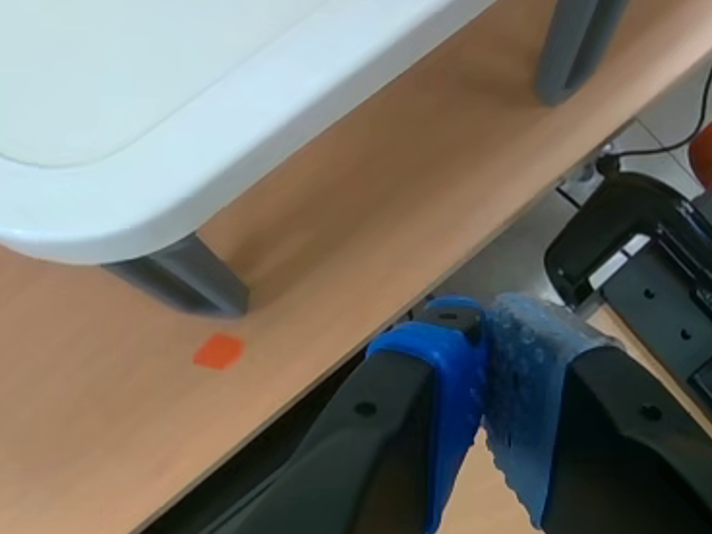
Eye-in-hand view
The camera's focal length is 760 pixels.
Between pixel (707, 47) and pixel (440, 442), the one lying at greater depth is pixel (707, 47).
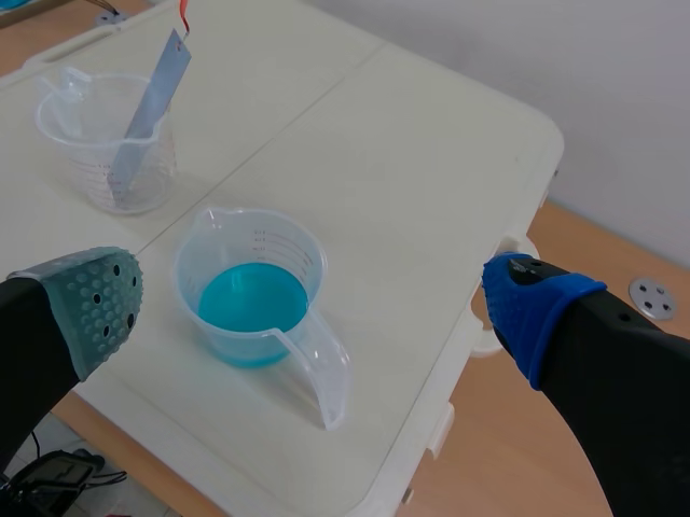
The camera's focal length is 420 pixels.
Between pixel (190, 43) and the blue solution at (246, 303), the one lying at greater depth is pixel (190, 43).
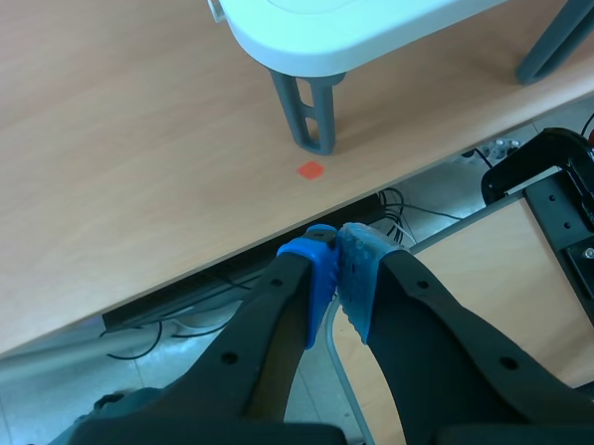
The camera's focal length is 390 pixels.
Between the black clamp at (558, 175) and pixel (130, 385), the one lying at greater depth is pixel (130, 385).
